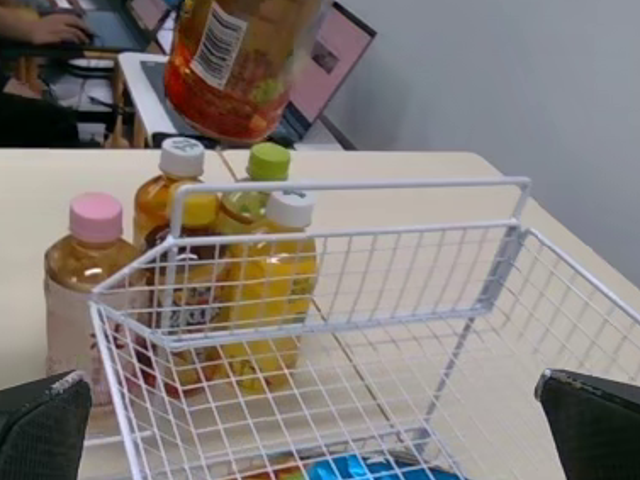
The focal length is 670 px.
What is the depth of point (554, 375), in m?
0.101
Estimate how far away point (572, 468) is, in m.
0.095
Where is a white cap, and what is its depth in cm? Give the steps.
Location: (182, 153)
Edges: (160, 157), (202, 157)
Apparent size = 202 − 160 = 42 px
True size ≈ 3.0 cm
Distance = focal length × true size / apparent size = 670 × 3.0 / 42 = 47.9 cm
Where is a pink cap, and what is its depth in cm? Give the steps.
Location: (94, 212)
Edges: (70, 217), (121, 217)
Apparent size = 121 − 70 = 51 px
True size ≈ 3.0 cm
Distance = focal length × true size / apparent size = 670 × 3.0 / 51 = 39.4 cm
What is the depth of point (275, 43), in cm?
30.4
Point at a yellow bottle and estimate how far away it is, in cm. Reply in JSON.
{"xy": [272, 272], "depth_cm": 42.7}
